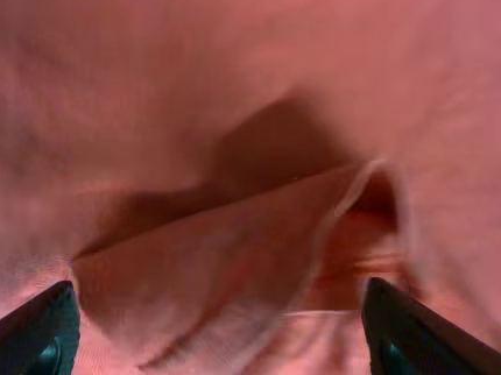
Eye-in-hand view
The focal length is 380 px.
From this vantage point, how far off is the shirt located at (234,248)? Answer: 11.8 cm
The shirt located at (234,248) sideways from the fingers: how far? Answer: right 0.4 cm
